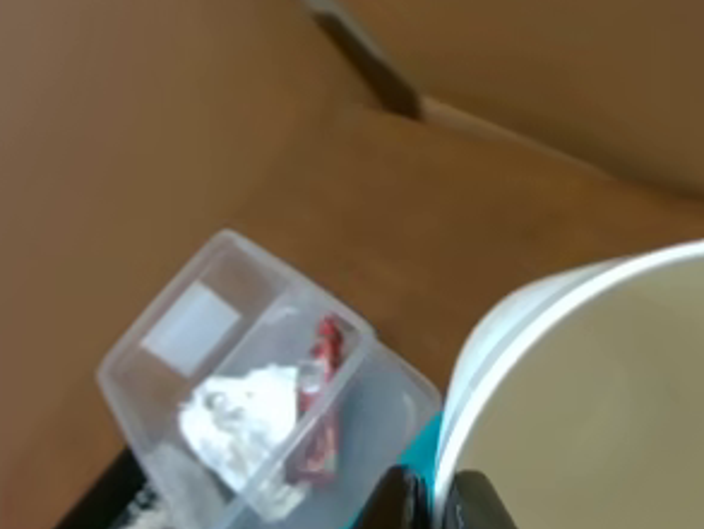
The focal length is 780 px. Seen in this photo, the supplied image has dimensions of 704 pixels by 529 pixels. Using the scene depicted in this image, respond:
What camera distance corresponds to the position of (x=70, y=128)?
972 millimetres

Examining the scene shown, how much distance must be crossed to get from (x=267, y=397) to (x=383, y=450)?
6.31 inches

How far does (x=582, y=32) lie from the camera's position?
49.0 cm

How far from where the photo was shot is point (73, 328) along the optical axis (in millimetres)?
1048

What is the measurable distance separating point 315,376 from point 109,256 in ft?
1.557

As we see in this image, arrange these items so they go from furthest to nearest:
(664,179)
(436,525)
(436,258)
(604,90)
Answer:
(436,258) → (664,179) → (604,90) → (436,525)

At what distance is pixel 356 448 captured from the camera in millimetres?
556

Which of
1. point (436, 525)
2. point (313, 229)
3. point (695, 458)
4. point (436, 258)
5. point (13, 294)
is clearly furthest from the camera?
point (13, 294)

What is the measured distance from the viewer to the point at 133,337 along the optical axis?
779 mm

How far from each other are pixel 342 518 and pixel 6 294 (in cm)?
60.8

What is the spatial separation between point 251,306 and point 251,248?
96mm

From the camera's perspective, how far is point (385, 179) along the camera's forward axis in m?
0.880

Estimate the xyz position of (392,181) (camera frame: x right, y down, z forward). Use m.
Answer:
(0.048, -0.093, 0.868)

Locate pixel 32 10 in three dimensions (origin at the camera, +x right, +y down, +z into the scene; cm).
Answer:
(-36.2, -29.0, 91.4)

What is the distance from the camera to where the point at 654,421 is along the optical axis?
0.139 metres

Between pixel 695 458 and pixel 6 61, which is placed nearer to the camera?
pixel 695 458

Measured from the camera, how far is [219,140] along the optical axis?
105.5 centimetres

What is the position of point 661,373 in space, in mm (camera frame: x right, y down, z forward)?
(56, 20, 136)

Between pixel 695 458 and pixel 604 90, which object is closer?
pixel 695 458

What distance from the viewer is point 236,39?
1.020 meters

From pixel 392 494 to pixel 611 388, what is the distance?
0.068m

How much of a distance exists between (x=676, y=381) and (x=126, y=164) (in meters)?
0.952

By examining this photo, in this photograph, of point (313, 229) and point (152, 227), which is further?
point (152, 227)
